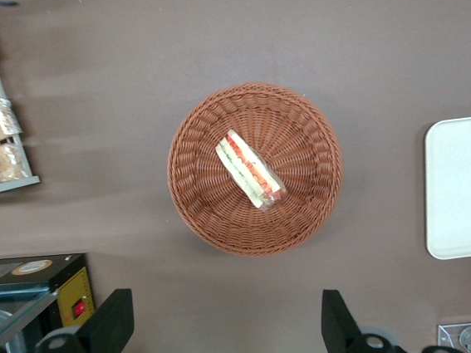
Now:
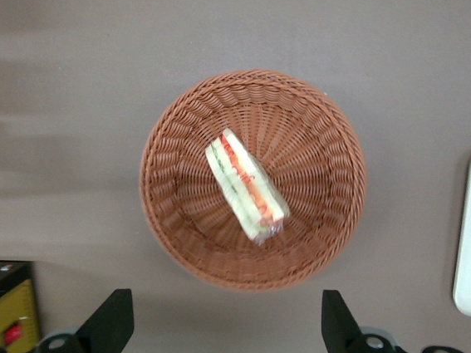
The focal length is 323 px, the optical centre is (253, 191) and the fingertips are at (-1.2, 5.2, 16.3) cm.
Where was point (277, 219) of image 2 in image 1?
[275, 191]
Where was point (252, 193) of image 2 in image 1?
[254, 175]
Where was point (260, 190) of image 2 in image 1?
[260, 172]
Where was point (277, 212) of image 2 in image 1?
[275, 186]
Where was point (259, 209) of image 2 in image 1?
[261, 185]
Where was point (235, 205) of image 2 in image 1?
[243, 185]
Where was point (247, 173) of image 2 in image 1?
[249, 160]
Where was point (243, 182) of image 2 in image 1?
[247, 167]
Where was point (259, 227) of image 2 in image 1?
[262, 199]
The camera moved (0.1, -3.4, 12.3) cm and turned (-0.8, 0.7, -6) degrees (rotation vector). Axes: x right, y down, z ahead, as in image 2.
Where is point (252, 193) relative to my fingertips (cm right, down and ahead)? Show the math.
In image 1: (254, 175)
Lens distortion: small
Without the rotation = (254, 175) rotated by (0.8, -0.7, 6) degrees = (252, 170)
Parallax in y = 170 - 193 = -23 px
Pixels from centre = 170 - 191 = -21 px
Depth = (focal length × move down - pixels from centre × move ahead) / parallax = (323 × (-3.4) - (-21) × 12.3) / (-23) = (-1098.2 - (-258.3)) / (-23) = -839.9 / (-23) = 36.5 cm
Right of the camera = (x - centre x) × depth / focal length = (252 - 253) × 36.5 / 323 = -0.1 cm
Down from the camera = (y - centre y) × depth / focal length = (193 - 191) × 36.5 / 323 = 0.2 cm
From the fingertips = (right, down, depth) - fingertips = (-0.1, 0.2, 36.5) - (-1.2, 5.2, 16.3) = (1.1, -5.0, 20.2) cm
Would closing now pinch that exact spot? no
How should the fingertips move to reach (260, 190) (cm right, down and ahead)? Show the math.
In image 1: (260, 172)
Lens distortion: small
Without the rotation = (260, 172) rotated by (0.8, -0.7, 6) degrees = (258, 168)
Parallax in y = 168 - 190 = -22 px
Pixels from centre = 168 - 191 = -23 px
Depth = (focal length × move down - pixels from centre × move ahead) / parallax = (323 × (-3.4) - (-23) × 12.3) / (-22) = (-1098.2 - (-282.9)) / (-22) = -815.3 / (-22) = 37.1 cm
Right of the camera = (x - centre x) × depth / focal length = (260 - 253) × 37.1 / 323 = 0.8 cm
Down from the camera = (y - centre y) × depth / focal length = (190 - 191) × 37.1 / 323 = -0.1 cm
From the fingertips = (right, down, depth) - fingertips = (0.8, -0.1, 37.1) - (-1.2, 5.2, 16.3) = (2.0, -5.3, 20.8) cm
Would closing now pinch that exact spot? no
